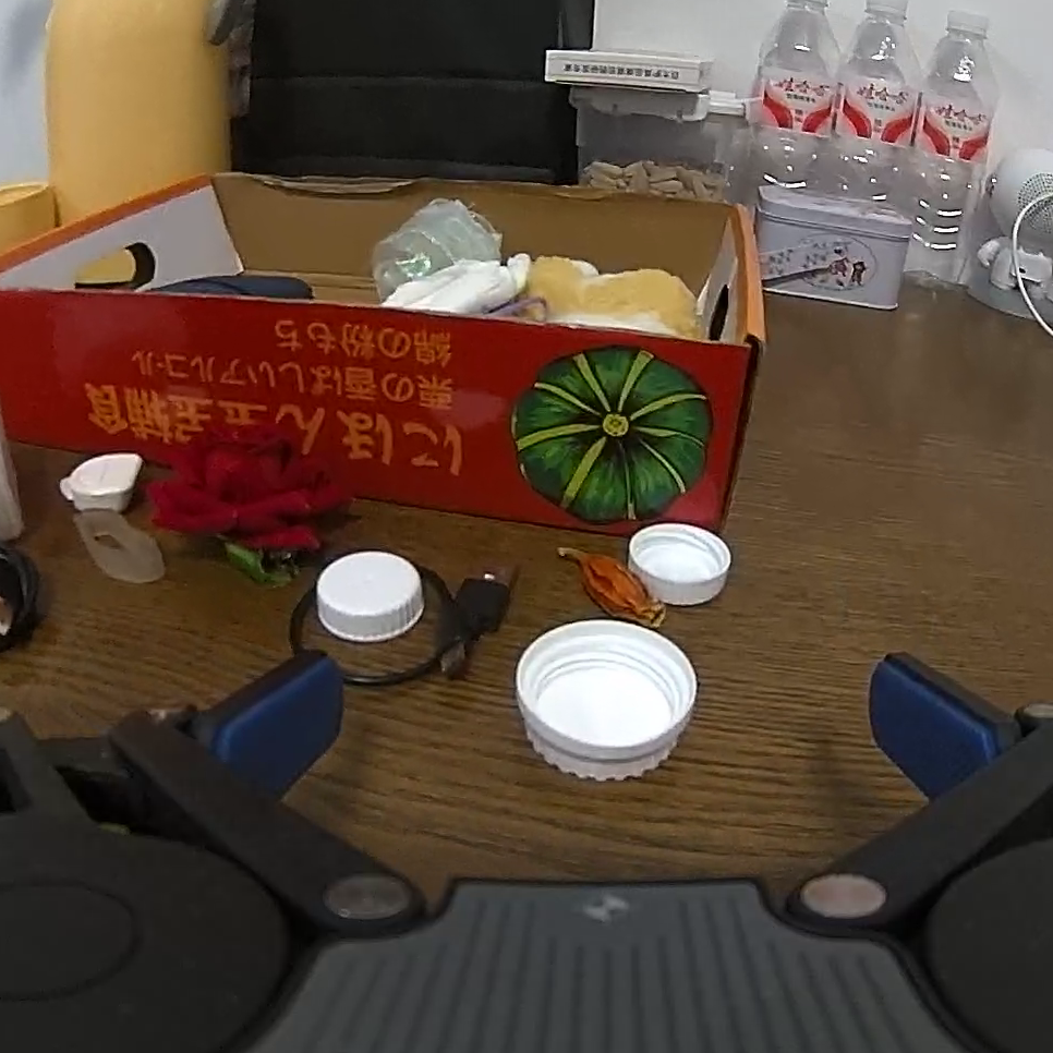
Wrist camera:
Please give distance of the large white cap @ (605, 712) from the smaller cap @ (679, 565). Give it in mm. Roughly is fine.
66
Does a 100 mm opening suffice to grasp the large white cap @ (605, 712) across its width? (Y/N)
Y
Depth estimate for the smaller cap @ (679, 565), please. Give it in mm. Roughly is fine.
236
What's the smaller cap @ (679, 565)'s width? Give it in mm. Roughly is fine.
31
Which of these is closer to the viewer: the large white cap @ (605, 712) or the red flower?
large white cap
